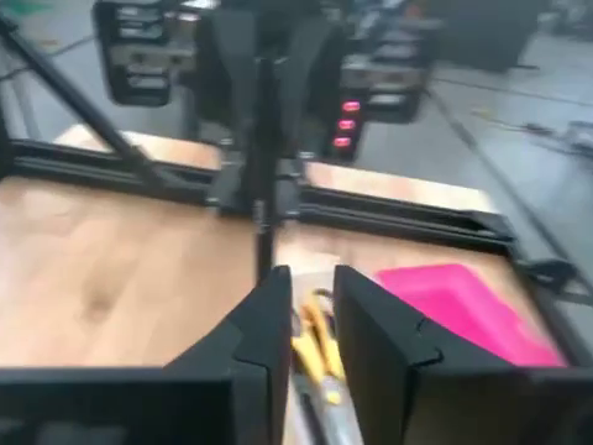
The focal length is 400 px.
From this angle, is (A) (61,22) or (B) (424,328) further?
(A) (61,22)

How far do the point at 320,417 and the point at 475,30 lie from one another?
17.387 feet

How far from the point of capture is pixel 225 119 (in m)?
0.21

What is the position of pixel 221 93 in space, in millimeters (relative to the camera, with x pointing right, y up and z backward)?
(-40, 68, -210)

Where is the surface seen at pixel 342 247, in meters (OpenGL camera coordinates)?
(0.061, -0.033, -0.535)

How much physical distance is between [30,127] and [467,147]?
10.681 ft

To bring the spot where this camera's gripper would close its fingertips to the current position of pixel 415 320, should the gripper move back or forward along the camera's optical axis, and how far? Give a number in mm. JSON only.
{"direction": "back", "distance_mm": 35}

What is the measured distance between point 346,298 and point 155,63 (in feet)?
0.61

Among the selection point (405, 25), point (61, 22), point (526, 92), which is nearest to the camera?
point (405, 25)

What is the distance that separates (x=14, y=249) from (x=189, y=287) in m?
0.20

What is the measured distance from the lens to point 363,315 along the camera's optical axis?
83mm

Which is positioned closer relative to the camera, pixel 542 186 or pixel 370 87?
pixel 370 87

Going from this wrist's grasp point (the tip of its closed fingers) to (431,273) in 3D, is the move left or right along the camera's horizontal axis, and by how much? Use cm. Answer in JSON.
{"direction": "right", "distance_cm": 15.6}

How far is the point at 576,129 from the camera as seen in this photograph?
3.74 metres

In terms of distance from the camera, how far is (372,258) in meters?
0.53

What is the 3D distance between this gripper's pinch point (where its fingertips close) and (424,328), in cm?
4.2

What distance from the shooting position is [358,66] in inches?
8.70

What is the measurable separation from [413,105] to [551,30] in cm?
555.1

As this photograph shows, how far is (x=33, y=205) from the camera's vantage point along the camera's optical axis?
0.49 metres

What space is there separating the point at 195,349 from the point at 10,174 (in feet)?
2.01

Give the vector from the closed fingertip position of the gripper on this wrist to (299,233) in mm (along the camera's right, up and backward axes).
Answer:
(-2, 4, -435)

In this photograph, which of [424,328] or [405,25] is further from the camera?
[405,25]

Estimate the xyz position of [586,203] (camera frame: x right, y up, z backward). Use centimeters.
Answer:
(195.5, 13.0, -276.9)

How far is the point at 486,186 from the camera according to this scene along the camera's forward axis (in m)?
2.75

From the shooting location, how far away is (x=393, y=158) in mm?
2899

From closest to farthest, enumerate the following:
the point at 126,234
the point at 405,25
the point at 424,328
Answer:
1. the point at 424,328
2. the point at 405,25
3. the point at 126,234

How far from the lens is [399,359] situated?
0.07 metres
